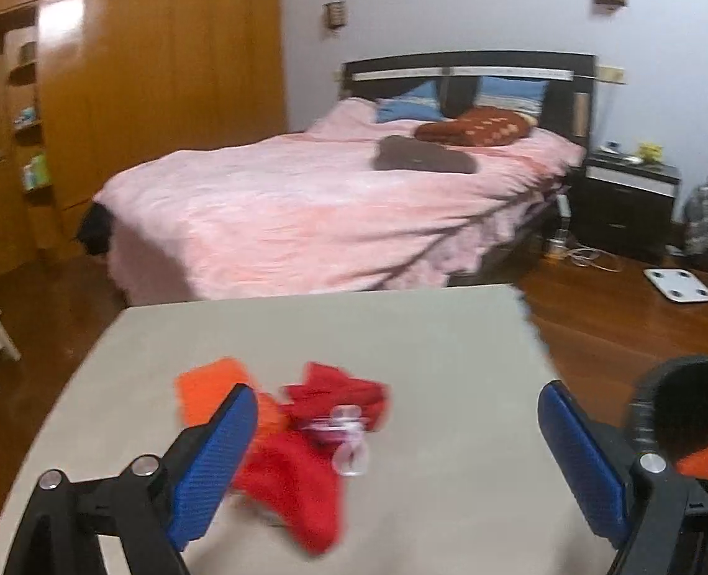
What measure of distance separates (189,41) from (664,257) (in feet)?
12.118

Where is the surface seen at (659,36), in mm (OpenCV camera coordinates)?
(1567, -1342, 1176)

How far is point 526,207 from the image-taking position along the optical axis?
4.307 feet

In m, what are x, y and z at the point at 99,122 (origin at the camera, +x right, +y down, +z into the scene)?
(-1.984, -1.216, 2.226)

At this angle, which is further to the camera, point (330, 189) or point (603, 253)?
point (603, 253)

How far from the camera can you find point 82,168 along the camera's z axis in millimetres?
2255

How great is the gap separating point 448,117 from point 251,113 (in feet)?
6.352

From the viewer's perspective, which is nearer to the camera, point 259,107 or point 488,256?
point 488,256

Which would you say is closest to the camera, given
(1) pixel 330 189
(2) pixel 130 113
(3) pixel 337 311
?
(3) pixel 337 311

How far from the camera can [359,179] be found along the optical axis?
39.09 inches

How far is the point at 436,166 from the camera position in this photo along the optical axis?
42.65 inches

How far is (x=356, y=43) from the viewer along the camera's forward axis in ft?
8.489

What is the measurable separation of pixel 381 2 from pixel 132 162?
2.282m

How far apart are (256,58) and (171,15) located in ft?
3.185

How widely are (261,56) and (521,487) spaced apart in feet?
12.307

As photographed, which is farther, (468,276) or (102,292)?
(102,292)

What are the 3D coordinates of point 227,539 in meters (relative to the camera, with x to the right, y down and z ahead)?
(-0.099, 0.184, 0.225)

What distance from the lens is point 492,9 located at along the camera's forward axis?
1.782 meters

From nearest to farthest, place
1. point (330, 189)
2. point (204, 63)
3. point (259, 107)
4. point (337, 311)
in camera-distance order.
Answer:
point (337, 311), point (330, 189), point (204, 63), point (259, 107)

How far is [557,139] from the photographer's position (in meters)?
1.683

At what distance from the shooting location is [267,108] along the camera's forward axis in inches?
129.56

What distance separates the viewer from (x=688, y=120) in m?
1.265

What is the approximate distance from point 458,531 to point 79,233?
1919 mm
